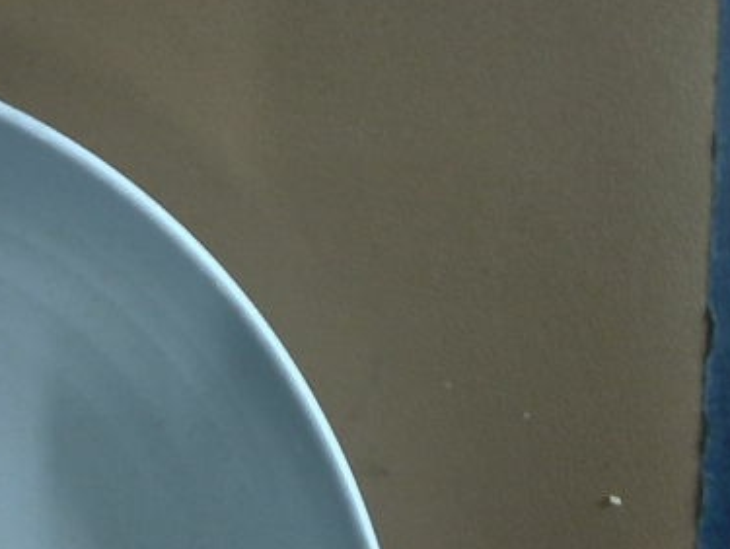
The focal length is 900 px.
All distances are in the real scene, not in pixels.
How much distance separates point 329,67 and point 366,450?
0.235 feet

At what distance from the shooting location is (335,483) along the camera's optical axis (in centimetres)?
14.6

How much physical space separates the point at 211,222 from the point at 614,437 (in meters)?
0.083

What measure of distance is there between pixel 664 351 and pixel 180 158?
0.313 ft

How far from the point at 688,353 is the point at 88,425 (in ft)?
0.360

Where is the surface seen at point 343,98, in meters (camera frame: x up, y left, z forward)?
(0.033, 0.004, 0.167)

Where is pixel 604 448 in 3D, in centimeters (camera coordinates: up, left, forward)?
(-3.1, -4.3, 16.7)

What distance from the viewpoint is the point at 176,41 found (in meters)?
0.168

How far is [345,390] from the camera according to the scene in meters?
0.168

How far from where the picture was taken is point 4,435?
166 mm

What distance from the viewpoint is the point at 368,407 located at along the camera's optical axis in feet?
0.551

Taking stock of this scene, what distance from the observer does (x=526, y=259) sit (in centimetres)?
16.7

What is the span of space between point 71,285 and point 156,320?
1.8 cm

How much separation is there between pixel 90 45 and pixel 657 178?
10.8 centimetres

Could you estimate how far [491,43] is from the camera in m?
0.167

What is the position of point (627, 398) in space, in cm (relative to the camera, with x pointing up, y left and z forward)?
(-2.2, -4.7, 16.7)

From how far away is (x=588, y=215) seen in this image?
16.6 cm

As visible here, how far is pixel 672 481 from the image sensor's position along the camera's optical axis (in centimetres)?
16.7
